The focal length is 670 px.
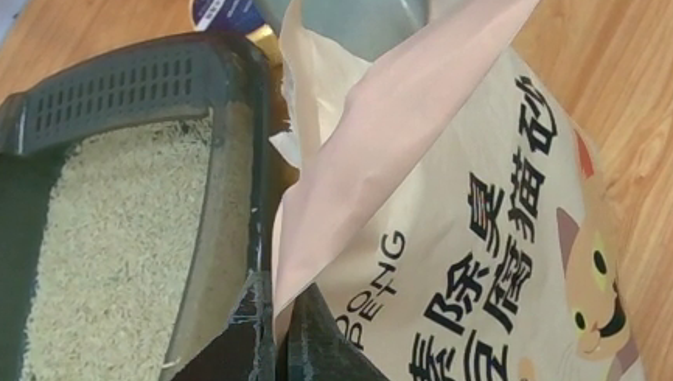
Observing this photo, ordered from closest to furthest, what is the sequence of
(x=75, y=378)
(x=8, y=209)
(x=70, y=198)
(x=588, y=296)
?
(x=588, y=296), (x=75, y=378), (x=8, y=209), (x=70, y=198)

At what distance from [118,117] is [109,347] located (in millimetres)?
170

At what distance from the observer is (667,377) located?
35.0 centimetres

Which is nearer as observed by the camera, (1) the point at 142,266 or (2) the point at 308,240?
(2) the point at 308,240

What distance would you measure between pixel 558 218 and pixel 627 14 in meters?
0.256

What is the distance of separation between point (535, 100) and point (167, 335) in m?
0.333

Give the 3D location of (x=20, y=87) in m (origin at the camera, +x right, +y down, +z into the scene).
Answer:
(-0.320, -0.104, 0.661)

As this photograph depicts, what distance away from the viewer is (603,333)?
263 mm

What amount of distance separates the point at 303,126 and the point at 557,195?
4.64 inches

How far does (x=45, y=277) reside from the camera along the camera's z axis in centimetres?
53.6

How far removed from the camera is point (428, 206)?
173 millimetres

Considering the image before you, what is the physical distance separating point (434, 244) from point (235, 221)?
23.6cm

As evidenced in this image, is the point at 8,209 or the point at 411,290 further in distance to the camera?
the point at 8,209

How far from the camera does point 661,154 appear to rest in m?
0.396

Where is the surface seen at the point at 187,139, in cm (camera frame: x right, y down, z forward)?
(-12.0, -4.1, 53.4)

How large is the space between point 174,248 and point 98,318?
0.080 m

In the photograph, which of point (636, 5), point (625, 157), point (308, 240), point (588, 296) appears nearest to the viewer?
point (308, 240)

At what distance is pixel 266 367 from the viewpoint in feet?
0.308

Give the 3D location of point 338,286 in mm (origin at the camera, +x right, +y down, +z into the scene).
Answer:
(0, 21, 150)

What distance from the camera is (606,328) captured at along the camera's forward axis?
265 mm

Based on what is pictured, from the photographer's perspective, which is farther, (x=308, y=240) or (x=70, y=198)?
(x=70, y=198)

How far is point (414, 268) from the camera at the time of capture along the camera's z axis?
0.171 m

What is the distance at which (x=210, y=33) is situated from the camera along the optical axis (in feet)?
1.568
